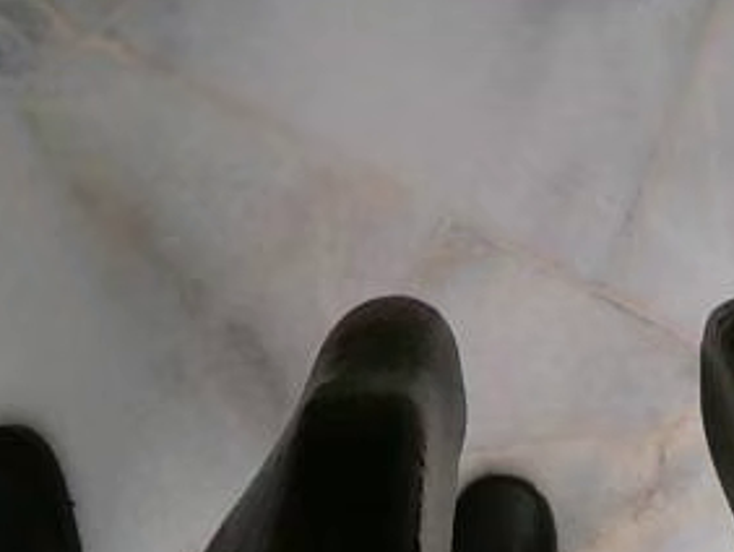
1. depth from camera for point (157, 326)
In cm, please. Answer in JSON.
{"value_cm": 70.9}
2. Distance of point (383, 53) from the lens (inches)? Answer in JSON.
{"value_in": 27.9}
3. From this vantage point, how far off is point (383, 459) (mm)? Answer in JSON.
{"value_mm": 69}
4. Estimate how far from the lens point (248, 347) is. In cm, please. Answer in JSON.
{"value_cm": 69.8}
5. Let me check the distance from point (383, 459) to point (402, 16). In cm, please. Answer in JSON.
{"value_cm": 66.8}
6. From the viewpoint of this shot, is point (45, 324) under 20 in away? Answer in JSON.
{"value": false}
